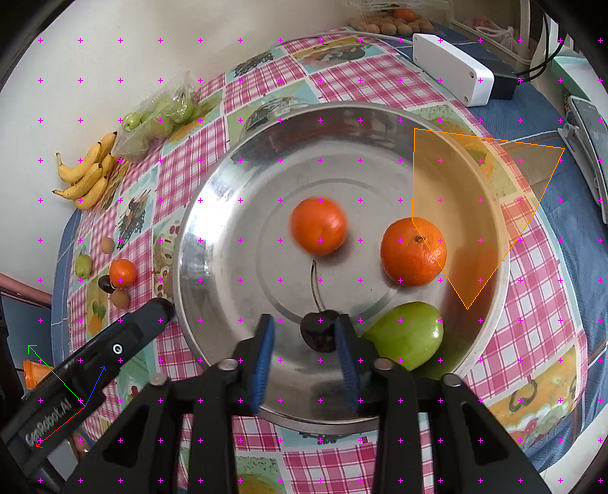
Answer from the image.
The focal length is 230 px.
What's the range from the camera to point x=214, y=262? Around 18.2 centimetres.
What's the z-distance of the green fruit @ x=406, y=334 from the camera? 10.1 centimetres from the camera.
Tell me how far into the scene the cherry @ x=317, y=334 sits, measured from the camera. Roughly 12.8 centimetres from the viewpoint.
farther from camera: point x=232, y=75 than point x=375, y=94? yes
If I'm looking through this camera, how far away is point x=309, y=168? About 18.3 centimetres.
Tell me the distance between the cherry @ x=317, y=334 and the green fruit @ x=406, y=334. Around 5.0 centimetres.
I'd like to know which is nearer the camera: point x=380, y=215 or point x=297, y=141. Point x=380, y=215 is nearer the lens.
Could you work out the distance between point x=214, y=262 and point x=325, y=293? Roughly 9.5 centimetres in a straight line.
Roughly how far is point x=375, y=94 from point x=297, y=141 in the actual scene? Roughly 10.7 centimetres.
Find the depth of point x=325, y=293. The depth is 15.3 centimetres.
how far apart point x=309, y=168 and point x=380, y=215 ~7.3 centimetres
